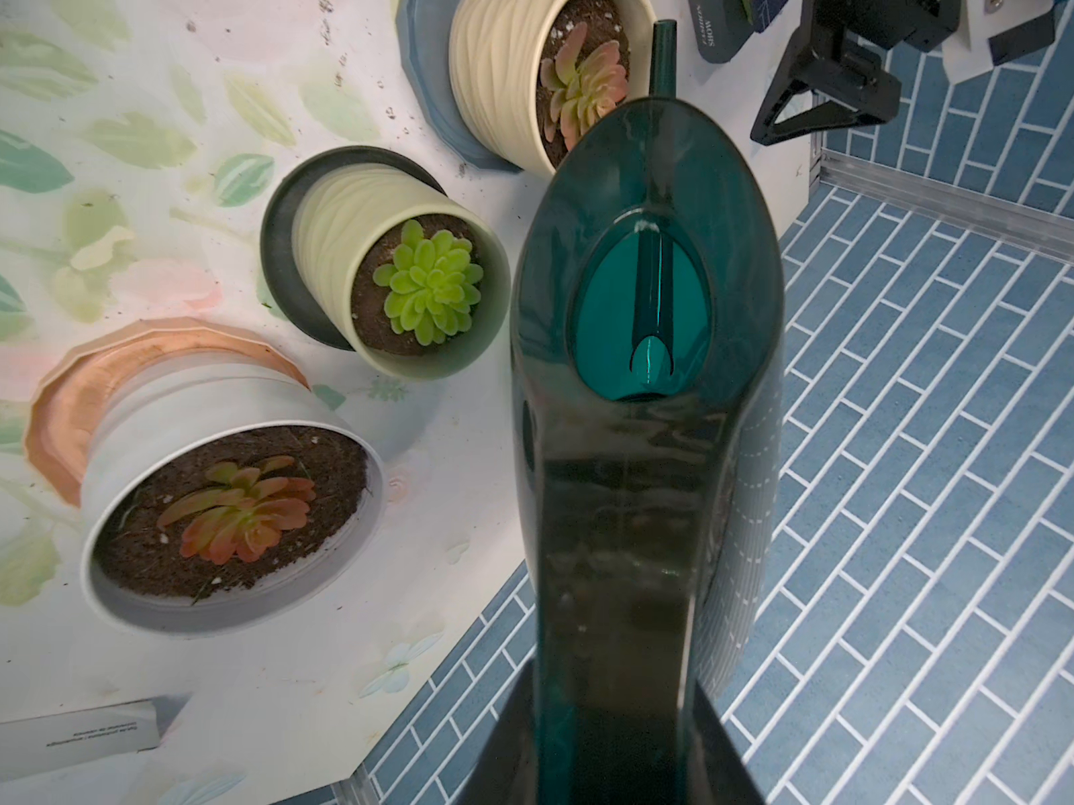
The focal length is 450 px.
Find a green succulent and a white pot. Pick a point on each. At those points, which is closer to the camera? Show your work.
Green succulent: pixel (429, 275), depth ≈ 26.0 cm
White pot: pixel (201, 398), depth ≈ 21.7 cm
Depths: 21.7 < 26.0
Answer: white pot
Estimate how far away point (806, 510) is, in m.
0.613
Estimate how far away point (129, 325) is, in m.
0.254
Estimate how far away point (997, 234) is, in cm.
62.8
